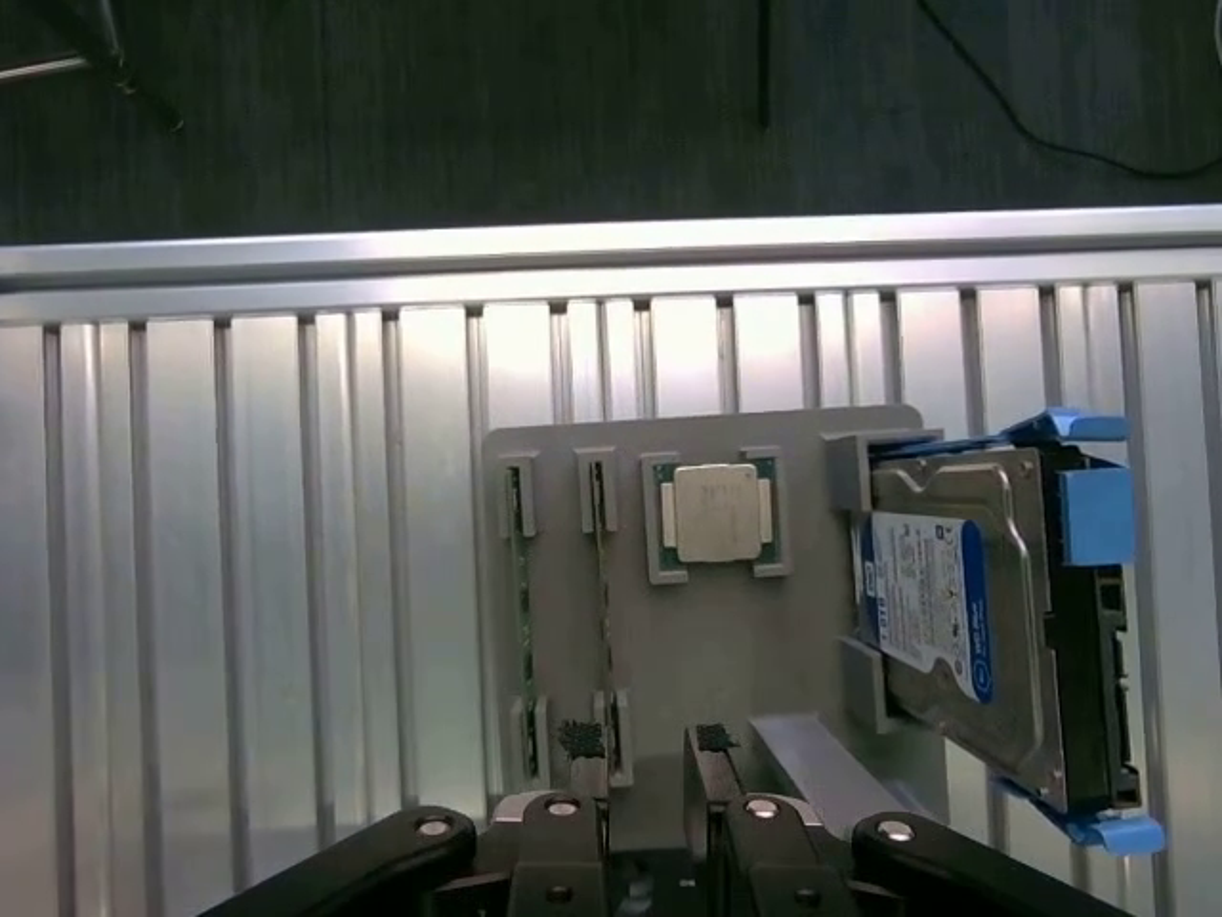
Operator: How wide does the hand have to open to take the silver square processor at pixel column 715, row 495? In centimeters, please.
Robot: 3.7 centimeters
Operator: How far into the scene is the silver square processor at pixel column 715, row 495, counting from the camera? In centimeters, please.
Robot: 33.6 centimeters
